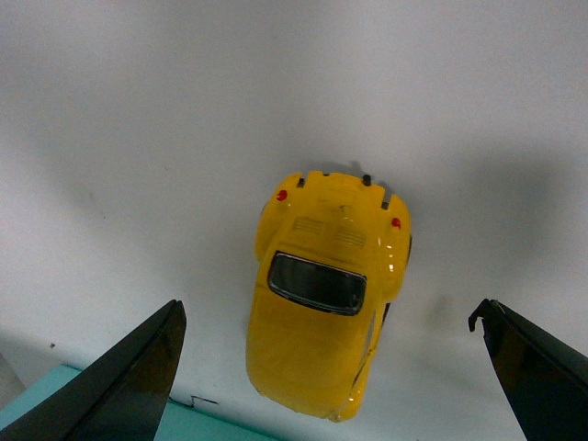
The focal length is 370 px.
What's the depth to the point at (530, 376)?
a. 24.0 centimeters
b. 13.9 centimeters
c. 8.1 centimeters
c.
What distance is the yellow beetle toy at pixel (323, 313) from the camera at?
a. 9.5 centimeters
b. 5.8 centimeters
a.
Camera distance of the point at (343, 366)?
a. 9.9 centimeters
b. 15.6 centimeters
a.
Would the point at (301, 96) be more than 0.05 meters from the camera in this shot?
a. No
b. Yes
b.
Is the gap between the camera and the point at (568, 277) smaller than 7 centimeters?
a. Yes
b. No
b.
